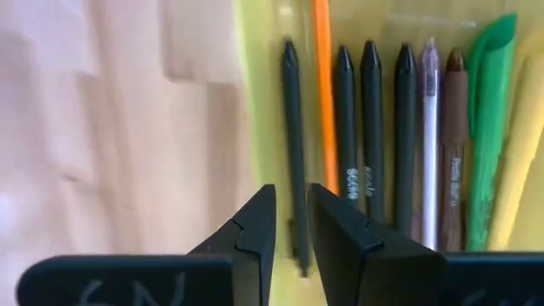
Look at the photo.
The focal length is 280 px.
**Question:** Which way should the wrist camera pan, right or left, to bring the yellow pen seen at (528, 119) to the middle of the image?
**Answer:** Right

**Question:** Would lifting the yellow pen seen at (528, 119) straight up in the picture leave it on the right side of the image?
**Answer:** Yes

